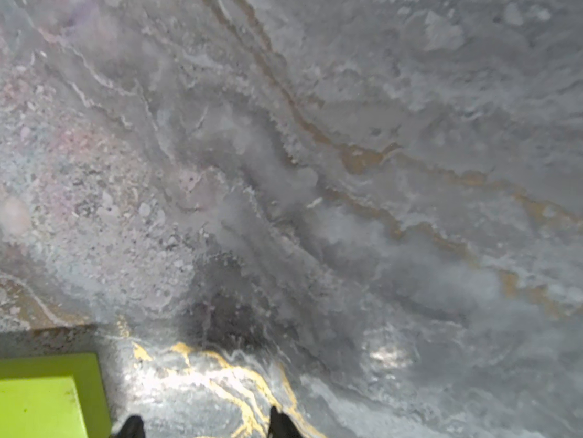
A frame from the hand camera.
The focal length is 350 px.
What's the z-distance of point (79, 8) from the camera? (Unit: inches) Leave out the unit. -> 3.7
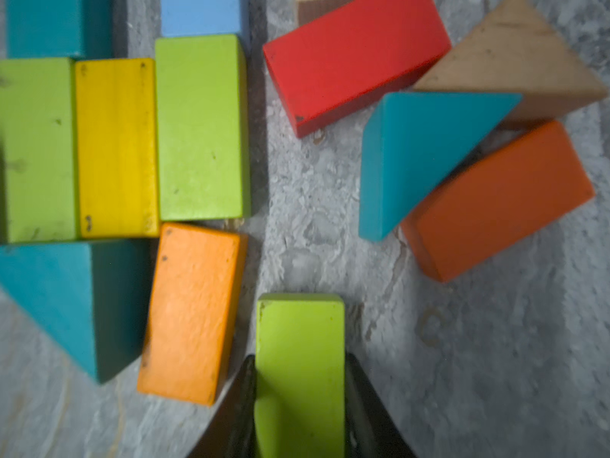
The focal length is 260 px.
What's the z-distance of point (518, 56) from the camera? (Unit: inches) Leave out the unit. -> 3.1
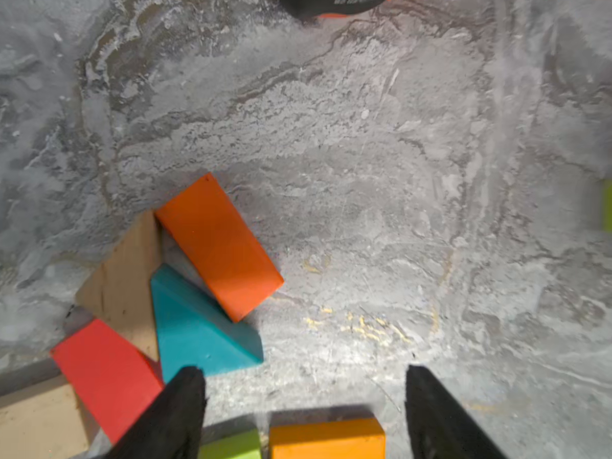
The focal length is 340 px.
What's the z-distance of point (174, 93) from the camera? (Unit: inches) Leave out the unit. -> 6.3
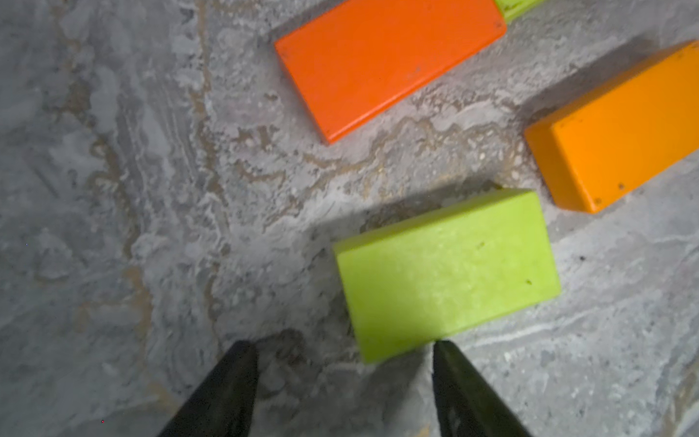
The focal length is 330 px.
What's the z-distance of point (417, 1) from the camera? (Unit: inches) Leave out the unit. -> 3.3
